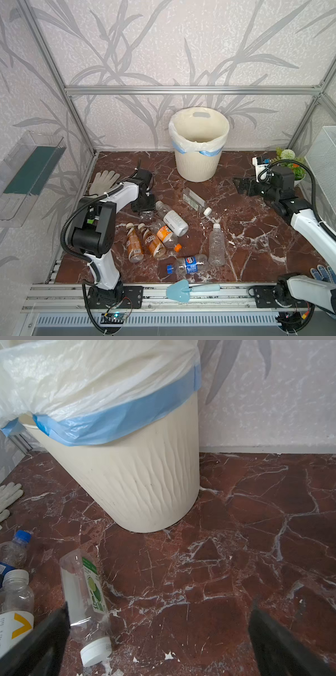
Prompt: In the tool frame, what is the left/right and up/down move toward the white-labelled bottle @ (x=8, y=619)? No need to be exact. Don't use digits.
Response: left twenty-three centimetres, down nineteen centimetres

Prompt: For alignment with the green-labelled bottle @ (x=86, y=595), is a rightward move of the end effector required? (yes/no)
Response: no

